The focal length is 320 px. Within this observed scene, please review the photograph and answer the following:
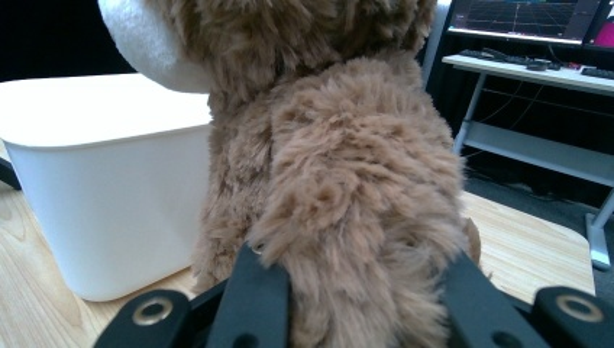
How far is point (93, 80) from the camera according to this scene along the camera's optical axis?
1.060ft

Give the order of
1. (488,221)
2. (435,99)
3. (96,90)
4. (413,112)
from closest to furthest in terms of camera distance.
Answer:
(413,112)
(96,90)
(488,221)
(435,99)

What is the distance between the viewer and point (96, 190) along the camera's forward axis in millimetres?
204

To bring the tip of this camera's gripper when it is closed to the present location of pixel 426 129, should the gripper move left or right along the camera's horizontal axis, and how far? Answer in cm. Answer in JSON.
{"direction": "right", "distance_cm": 2.0}

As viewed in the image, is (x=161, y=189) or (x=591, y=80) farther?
(x=591, y=80)

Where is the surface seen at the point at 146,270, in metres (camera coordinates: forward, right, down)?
(0.259, -0.132, 0.080)

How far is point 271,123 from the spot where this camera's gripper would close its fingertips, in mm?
39

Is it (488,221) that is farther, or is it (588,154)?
(588,154)

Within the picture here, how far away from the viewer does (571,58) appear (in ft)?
4.754

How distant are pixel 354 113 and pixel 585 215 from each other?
7.296 ft

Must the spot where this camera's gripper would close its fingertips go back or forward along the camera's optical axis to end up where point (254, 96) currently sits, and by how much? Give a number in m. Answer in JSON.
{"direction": "back", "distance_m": 0.021}

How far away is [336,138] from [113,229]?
8.40 inches

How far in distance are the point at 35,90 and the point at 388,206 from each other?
14.18 inches

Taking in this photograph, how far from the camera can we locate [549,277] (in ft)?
1.122

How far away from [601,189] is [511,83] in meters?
0.770

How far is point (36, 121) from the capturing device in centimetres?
29.4

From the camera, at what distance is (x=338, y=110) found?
0.077 meters

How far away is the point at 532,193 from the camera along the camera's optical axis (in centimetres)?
190.5

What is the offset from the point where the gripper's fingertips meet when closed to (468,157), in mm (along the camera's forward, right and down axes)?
(1886, 1023, -112)

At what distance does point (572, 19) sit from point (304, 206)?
1.929 m

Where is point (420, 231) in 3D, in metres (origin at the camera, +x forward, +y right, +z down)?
(0.066, 0.024, 0.012)

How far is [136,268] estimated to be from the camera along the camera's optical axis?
0.823 feet

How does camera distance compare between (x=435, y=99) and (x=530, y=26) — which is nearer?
(x=530, y=26)

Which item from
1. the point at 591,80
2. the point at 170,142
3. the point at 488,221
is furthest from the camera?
the point at 591,80

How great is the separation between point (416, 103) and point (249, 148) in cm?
4.6

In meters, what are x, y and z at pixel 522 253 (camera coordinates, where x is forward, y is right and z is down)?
(0.375, 0.259, 0.095)

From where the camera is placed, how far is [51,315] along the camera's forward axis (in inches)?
9.72
